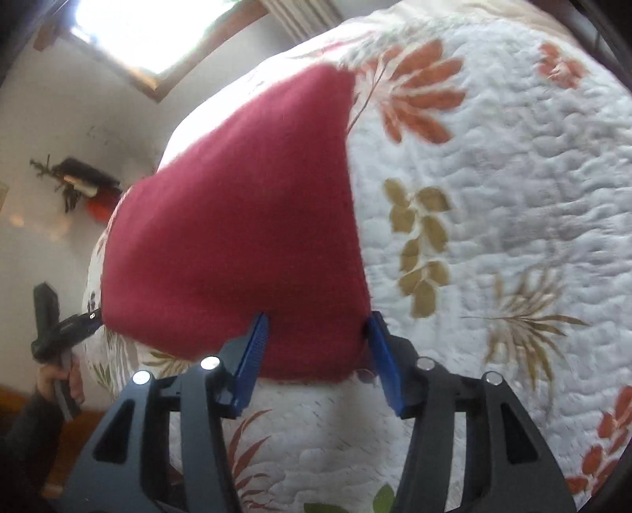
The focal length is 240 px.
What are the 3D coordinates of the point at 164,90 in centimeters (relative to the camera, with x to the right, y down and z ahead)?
(-136.5, -150.3, 143.7)

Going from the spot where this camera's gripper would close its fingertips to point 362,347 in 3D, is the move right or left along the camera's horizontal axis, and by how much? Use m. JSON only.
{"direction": "right", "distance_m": 0.023}

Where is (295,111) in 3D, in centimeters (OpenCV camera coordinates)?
(-1.5, -9.5, 13.5)

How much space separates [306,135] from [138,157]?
314.2 centimetres

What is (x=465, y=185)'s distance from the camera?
15.0 cm

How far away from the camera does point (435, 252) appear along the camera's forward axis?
16.1 cm

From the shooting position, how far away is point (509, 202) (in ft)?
0.430

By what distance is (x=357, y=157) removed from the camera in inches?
6.17

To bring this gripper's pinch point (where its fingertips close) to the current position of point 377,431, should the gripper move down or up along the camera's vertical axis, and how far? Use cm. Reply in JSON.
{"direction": "down", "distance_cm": 6.6}

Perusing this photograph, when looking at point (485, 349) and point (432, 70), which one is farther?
point (432, 70)

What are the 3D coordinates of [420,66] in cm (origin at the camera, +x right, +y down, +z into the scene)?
(9.6, -18.1, 15.8)

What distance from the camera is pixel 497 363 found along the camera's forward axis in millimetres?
123

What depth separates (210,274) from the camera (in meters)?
0.134

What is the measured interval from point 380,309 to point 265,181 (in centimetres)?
10.3

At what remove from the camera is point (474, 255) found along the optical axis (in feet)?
0.492

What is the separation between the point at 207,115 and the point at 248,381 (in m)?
1.336

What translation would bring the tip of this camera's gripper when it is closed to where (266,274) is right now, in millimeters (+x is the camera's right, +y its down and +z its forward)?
(-29, -28, 0)

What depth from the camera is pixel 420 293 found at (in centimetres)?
15.4

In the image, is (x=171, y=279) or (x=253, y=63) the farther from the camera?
(x=253, y=63)

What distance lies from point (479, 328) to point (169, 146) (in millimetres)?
1636

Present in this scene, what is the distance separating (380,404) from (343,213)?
11.6cm

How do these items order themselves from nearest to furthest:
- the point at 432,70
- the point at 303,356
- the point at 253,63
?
the point at 303,356 < the point at 432,70 < the point at 253,63

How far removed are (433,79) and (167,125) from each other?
101.36 inches

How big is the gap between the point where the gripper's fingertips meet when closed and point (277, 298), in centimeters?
2.8

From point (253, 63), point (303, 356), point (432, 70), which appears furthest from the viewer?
point (253, 63)

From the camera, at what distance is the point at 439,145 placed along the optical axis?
159mm

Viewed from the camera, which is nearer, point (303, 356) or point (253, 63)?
point (303, 356)
